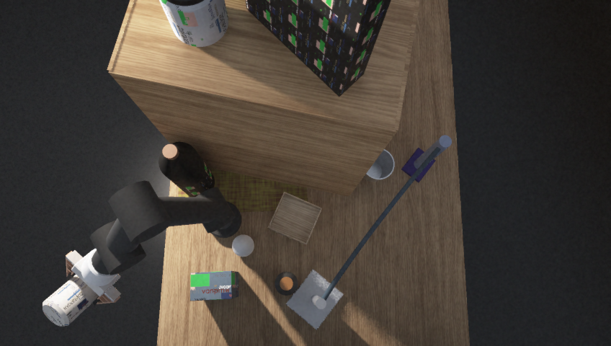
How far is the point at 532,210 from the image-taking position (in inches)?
79.10

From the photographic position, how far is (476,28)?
2200 mm

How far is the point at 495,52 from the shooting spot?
2174mm

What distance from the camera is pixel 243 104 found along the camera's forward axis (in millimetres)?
727

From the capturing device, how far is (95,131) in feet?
6.610

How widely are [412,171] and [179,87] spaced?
0.749 m

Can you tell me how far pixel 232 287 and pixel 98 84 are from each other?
142.8 centimetres

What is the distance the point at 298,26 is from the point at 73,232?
165.8cm

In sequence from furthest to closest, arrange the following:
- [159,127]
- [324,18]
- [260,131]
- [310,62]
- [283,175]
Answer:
1. [283,175]
2. [159,127]
3. [260,131]
4. [310,62]
5. [324,18]

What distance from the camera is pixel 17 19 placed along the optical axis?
212.1 centimetres

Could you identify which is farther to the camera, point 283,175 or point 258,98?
point 283,175

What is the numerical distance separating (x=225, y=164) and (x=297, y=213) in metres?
0.232

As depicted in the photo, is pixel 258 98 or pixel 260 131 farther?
pixel 260 131

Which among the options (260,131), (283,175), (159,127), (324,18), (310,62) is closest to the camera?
(324,18)

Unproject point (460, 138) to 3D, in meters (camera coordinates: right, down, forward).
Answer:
(0.696, -0.154, 2.071)

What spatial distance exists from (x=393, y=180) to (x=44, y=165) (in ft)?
5.028

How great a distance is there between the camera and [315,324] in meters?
1.164

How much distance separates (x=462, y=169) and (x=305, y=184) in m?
1.080

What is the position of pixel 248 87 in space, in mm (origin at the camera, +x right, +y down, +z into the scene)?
(-89, -132, 712)

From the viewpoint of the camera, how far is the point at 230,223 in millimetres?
1186

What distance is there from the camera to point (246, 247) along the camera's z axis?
1.162m

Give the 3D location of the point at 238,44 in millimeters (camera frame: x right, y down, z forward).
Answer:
(-105, -203, 728)

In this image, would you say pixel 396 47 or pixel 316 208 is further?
pixel 316 208
